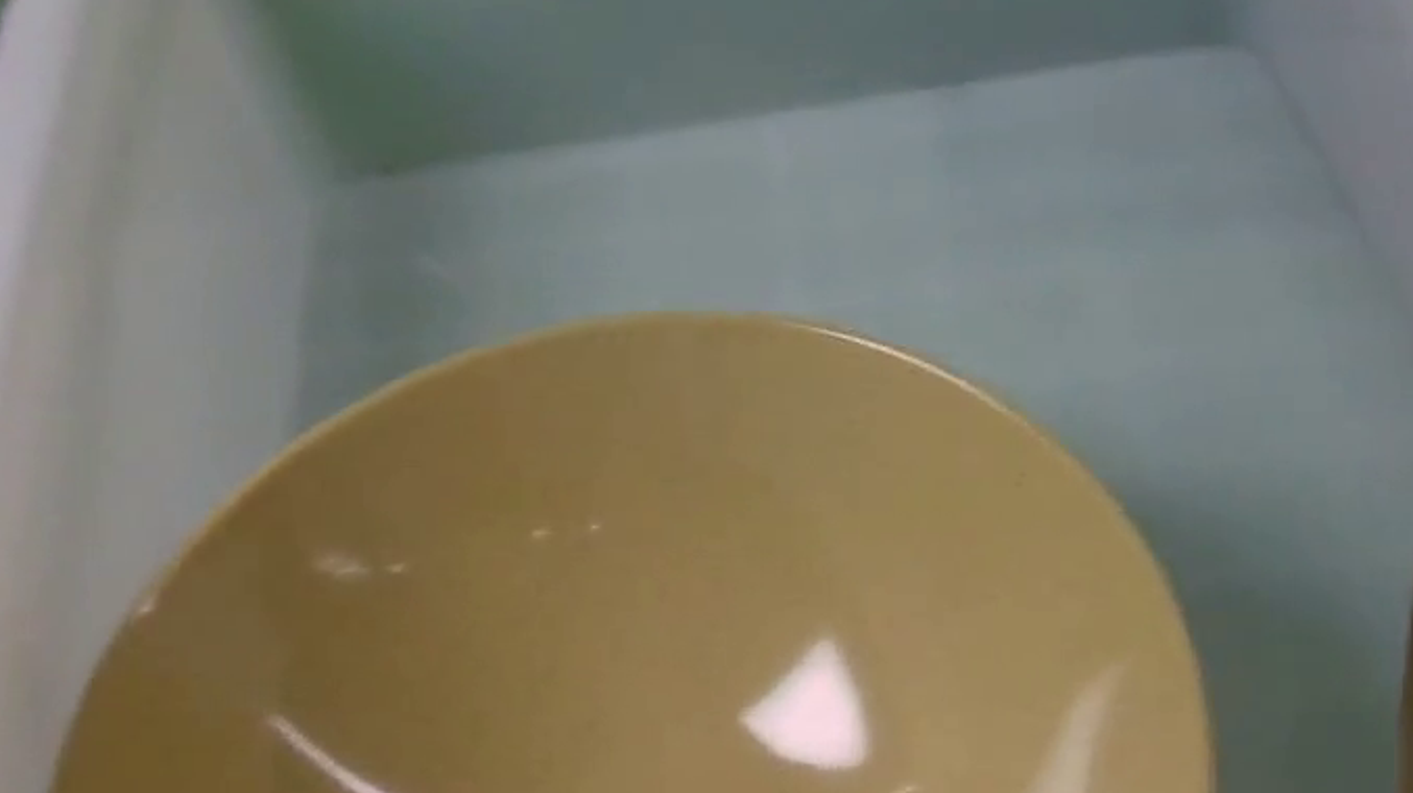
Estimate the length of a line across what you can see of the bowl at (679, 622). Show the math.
True span ~ 21.2 cm
Edge pixels: (132, 612), (1176, 612)
Apparent span = 1176 - 132 = 1044 px
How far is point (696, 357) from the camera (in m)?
0.440
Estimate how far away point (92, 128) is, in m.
0.477
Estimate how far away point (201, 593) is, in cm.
39.7
